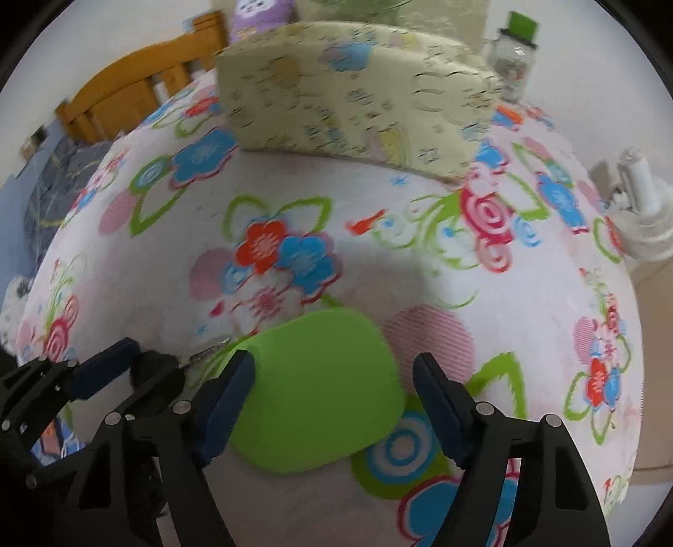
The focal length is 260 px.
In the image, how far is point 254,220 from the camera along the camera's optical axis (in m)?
0.166

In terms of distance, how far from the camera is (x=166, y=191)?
0.186 meters

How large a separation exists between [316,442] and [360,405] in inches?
1.09

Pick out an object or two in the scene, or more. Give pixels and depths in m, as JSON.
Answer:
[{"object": "flat rounded green plastic lid", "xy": [320, 387], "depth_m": 0.115}]

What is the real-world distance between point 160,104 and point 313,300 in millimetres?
884

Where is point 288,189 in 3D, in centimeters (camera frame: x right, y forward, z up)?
(-3.4, 17.7, 7.2)

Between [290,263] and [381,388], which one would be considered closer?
[381,388]

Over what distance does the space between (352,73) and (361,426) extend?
19.3 cm

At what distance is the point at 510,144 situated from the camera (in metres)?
0.218

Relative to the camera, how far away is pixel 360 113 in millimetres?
143

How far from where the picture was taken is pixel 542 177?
0.197 metres

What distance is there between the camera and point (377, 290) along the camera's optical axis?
144mm

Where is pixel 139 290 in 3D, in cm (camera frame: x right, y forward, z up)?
(-14.0, 14.6, -0.2)

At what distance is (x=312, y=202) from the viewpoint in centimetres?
17.2

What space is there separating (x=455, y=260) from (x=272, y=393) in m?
0.132

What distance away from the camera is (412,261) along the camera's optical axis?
0.152 metres

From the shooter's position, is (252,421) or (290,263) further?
(290,263)

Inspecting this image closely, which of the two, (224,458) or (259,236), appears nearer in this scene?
(224,458)
